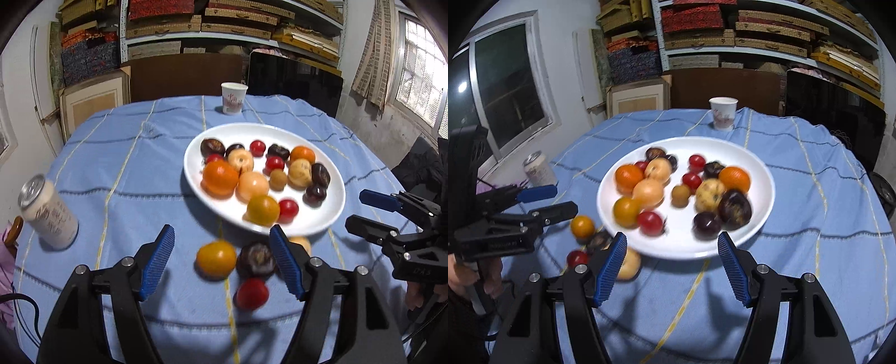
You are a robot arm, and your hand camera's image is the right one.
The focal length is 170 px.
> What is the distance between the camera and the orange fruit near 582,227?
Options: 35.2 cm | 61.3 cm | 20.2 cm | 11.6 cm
20.2 cm
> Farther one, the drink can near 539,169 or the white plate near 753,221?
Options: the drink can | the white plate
the drink can
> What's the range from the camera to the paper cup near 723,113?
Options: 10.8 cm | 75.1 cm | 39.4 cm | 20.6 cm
39.4 cm
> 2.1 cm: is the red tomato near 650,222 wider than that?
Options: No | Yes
Yes
